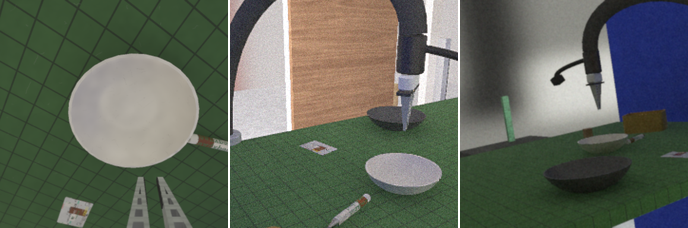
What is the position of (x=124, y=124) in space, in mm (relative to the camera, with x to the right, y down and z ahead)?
(15, 15, 246)

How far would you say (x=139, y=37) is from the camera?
19.5cm

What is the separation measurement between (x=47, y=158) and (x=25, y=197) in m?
0.12

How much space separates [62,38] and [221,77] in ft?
0.64

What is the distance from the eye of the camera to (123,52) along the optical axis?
204 mm

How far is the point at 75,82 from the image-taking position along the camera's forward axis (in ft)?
0.74

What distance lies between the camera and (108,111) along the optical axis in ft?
0.78

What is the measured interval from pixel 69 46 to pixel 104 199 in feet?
0.89

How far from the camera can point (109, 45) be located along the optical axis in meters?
0.20

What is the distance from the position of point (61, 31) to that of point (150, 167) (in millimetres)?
233

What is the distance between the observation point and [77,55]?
20.9 cm

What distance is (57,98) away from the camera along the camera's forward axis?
0.24m

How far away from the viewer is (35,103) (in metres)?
0.24

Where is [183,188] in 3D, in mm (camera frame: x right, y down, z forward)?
(123, 133, 307)

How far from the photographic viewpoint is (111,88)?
222mm

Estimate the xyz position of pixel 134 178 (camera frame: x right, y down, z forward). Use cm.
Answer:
(3.6, 11.2, 30.3)
